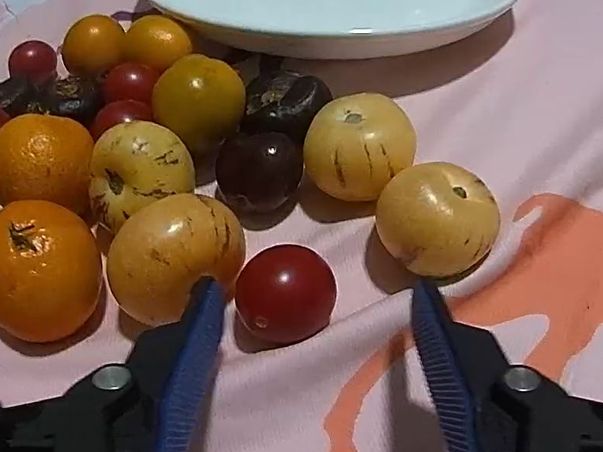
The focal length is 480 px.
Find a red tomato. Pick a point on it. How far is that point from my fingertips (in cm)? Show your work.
Where the fingertips would meet: at (323, 299), depth: about 12.9 cm
Red tomato: at (284, 295), depth: about 12.7 cm
Forward = object depth - fingertip depth = 12.7 - 12.9 = -0.2 cm
Right of the fingertips: about -1.1 cm
Down from the fingertips: about -0.2 cm
Distance = sqrt(forward^2 + right^2 + down^2) = sqrt((-0.2)^2 + (-1.1)^2 + (-0.2)^2) = 1.1 cm
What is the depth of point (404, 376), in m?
0.130
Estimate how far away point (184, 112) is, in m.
0.172
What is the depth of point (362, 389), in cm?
12.7
